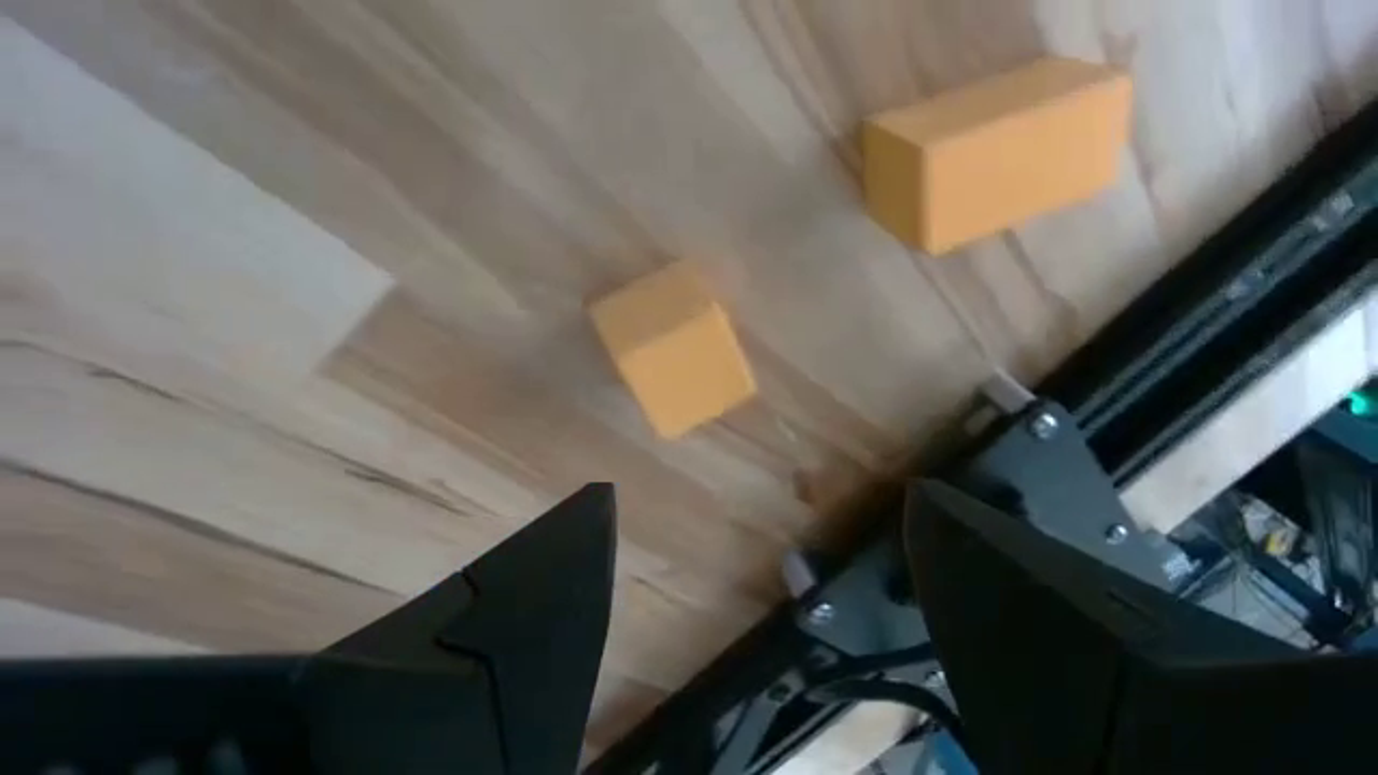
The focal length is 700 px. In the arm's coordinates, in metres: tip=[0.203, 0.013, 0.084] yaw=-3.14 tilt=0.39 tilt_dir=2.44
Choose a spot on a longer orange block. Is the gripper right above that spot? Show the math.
Longer orange block: pixel (997, 151)
Going straight down, the gripper lands at: (634, 254)
Error right in the image ≈ 0.087 m
Error up in the image ≈ 0.028 m
Image right, in the arm's axes = (cos(yaw), sin(yaw)) = (cos(-3.14), sin(-3.14)) = (-1.000, -0.002)
Image up, in the arm's axes = (-sin(yaw), cos(yaw)) = (0.002, -1.000)
Move = error right × image right + error up × image up = 0.087 × (-1.000, -0.002) + 0.028 × (0.002, -1.000) = (-0.087, -0.028) m
Goal = tip + move = (0.203, 0.013) + (-0.087, -0.028) = (0.116, -0.015) m
Length of the move = √((-0.087)² + (-0.028)²) = 0.091 m
Lined up (within 0.02 m)? 0.091 ≥ 0.02, so no
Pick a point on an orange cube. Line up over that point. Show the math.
Orange cube: pixel (672, 349)
Going straight down, the gripper lands at: (634, 254)
Error right in the image ≈ 0.003 m
Error up in the image ≈ -0.013 m
Image right, in the arm's axes = (cos(yaw), sin(yaw)) = (cos(-3.14), sin(-3.14)) = (-1.000, -0.002)
Image up, in the arm's axes = (-sin(yaw), cos(yaw)) = (0.002, -1.000)
Move = error right × image right + error up × image up = 0.003 × (-1.000, -0.002) + (-0.013) × (0.002, -1.000) = (-0.003, 0.013) m
Goal = tip + move = (0.203, 0.013) + (-0.003, 0.013) = (0.200, 0.026) m
Length of the move = √((-0.003)² + 0.013²) = 0.013 m
Lined up already (within 0.02 m)? 0.013 < 0.02, so yes
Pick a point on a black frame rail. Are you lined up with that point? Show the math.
Black frame rail: pixel (1198, 315)
Going straight down, the gripper lands at: (634, 254)
Error right in the image ≈ 0.208 m
Error up in the image ≈ -0.045 m
Image right, in the arm's axes = (cos(yaw), sin(yaw)) = (cos(-3.14), sin(-3.14)) = (-1.000, -0.002)
Image up, in the arm's axes = (-sin(yaw), cos(yaw)) = (0.002, -1.000)
Move = error right × image right + error up × image up = 0.208 × (-1.000, -0.002) + (-0.045) × (0.002, -1.000) = (-0.208, 0.045) m
Goal = tip + move = (0.203, 0.013) + (-0.208, 0.045) = (-0.005, 0.058) m
Length of the move = √((-0.208)² + 0.045²) = 0.213 m
Lined up (within 0.02 m)? 0.213 ≥ 0.02, so no
